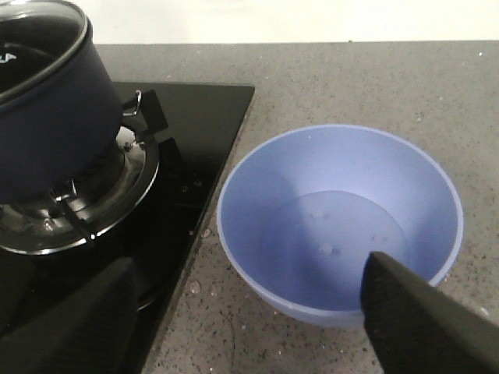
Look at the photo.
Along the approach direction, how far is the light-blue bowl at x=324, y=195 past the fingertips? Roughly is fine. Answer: Looks like 0.19 m.
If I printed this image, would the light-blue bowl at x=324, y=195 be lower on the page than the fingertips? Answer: No.
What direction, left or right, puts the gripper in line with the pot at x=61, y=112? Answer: Left, I think.
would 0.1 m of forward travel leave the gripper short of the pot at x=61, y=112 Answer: Yes.
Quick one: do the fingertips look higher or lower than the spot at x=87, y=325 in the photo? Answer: In the photo, the fingertips appear higher than the spot at x=87, y=325.
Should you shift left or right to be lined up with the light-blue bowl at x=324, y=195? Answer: Right, no doubt.
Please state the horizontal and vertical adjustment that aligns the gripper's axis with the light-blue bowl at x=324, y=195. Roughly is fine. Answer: The gripper should go 0.06 m to the right and 0.05 m down.
